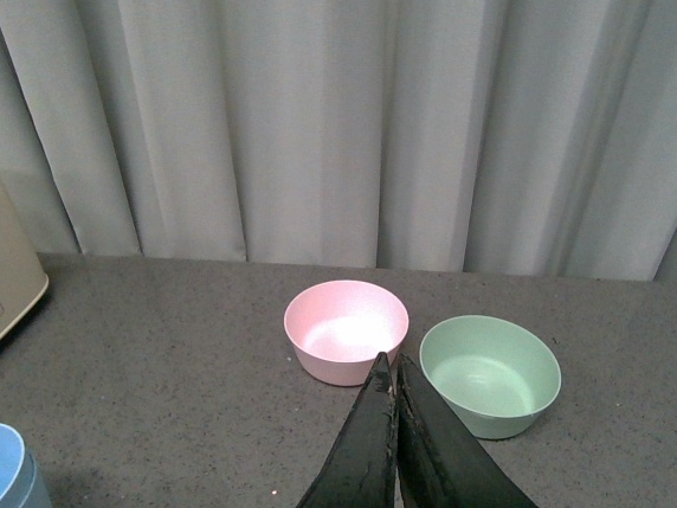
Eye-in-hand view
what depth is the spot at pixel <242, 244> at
~620 millimeters
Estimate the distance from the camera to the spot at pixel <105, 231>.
~609 millimeters
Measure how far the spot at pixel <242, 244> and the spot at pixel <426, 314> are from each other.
~256 millimeters
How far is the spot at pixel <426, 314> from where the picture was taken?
~532 millimeters
